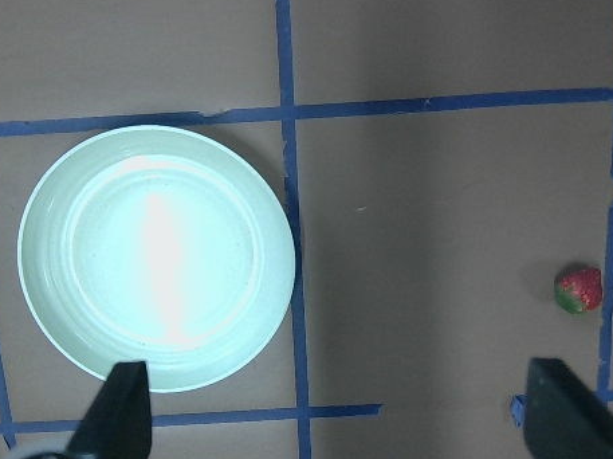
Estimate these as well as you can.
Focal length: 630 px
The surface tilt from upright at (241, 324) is 70 deg.
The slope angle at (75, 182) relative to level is 23 deg.
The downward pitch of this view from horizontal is 77 deg.
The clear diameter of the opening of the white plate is 186 millimeters.
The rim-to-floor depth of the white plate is 16 millimeters.
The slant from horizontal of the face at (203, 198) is 8 deg.
